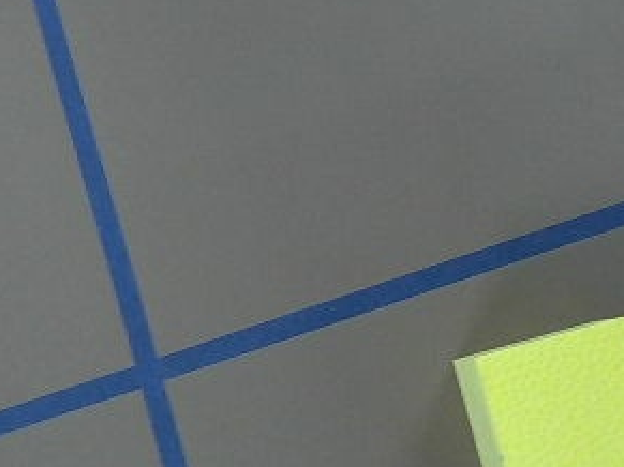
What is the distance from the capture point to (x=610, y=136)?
442mm

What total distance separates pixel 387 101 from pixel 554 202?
3.39 inches

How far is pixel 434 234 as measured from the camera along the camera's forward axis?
0.44 meters

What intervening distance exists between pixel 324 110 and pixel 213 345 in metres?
0.12

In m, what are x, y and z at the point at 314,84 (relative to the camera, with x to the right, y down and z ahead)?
(0.001, -0.067, 0.446)

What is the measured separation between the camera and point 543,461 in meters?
0.36

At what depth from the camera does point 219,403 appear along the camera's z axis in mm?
432

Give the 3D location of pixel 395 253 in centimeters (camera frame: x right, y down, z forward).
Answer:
(3.7, 0.9, 43.8)

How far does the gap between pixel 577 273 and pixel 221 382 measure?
0.16 metres

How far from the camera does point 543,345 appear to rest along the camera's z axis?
37.0 cm

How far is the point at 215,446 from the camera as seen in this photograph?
430 mm

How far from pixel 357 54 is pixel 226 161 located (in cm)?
7.7

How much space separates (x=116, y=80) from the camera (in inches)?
17.62

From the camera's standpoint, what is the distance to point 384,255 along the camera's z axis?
43.8 cm

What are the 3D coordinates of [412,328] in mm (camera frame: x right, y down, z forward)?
(43, 41, 435)

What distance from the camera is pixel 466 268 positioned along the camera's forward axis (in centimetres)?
43.7

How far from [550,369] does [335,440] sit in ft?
0.35

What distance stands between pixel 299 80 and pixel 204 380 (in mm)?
139
